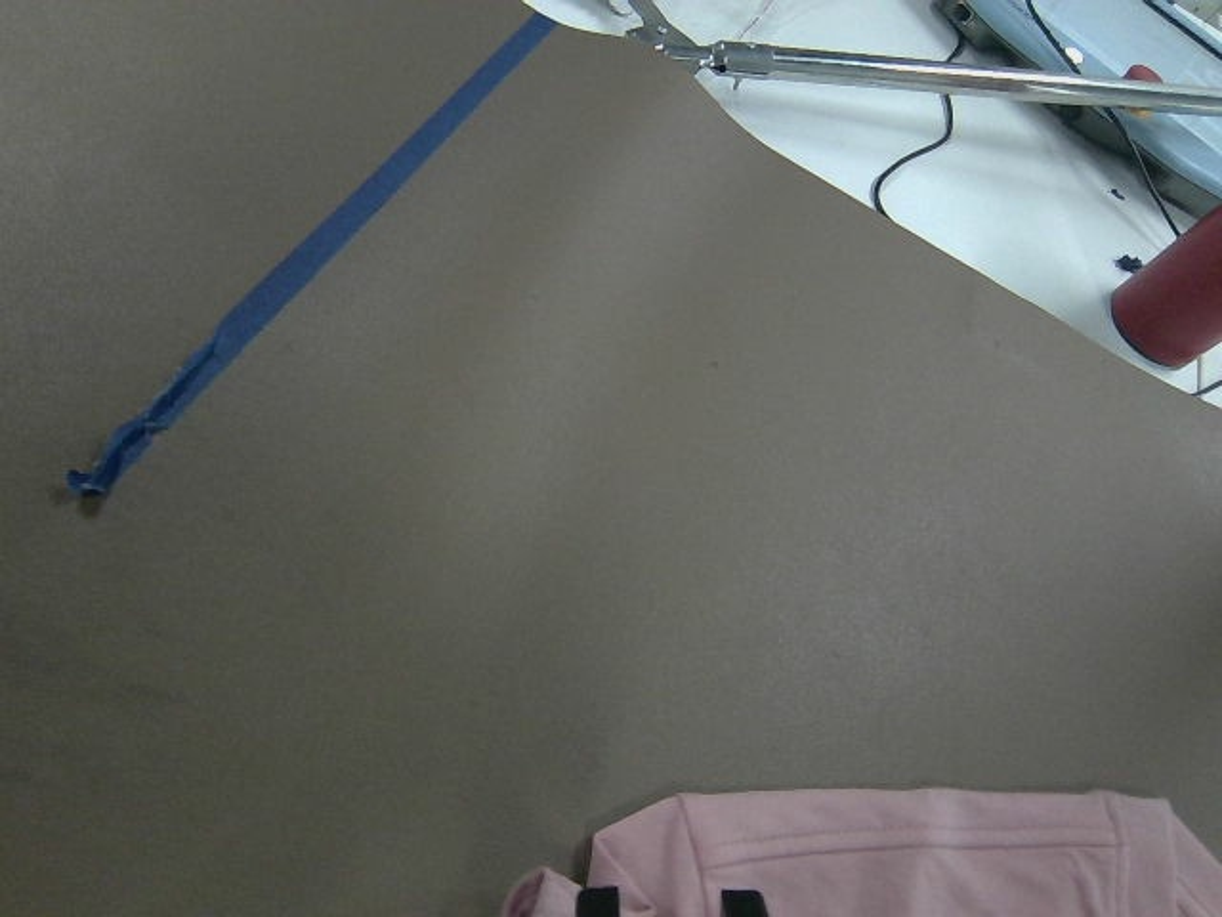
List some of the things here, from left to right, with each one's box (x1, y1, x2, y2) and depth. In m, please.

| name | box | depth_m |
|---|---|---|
| blue tape strip | [67, 13, 556, 495] | 0.218 |
| pink cloth | [502, 789, 1222, 917] | 0.232 |
| metal rod | [659, 42, 1222, 115] | 0.515 |
| red cylinder | [1111, 208, 1222, 367] | 0.527 |

